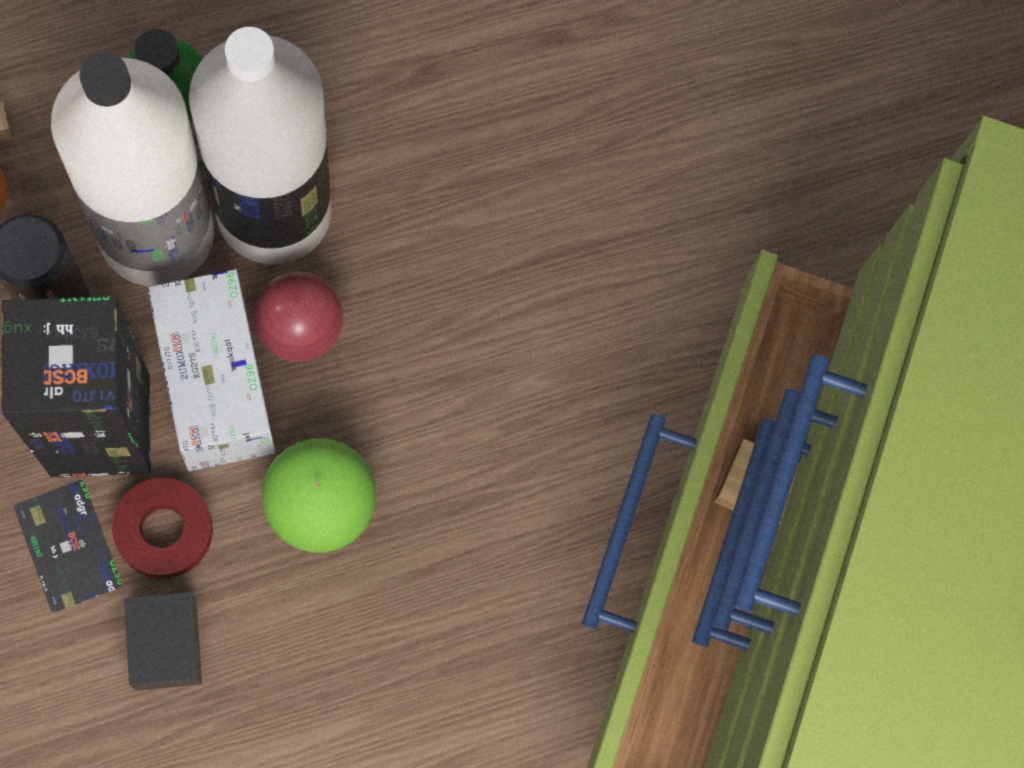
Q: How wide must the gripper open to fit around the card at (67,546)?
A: 0.05m.
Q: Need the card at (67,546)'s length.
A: 0.08m.
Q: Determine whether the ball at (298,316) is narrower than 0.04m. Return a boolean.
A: False
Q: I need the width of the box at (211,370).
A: 0.06m.
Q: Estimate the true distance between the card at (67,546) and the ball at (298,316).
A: 0.24m.
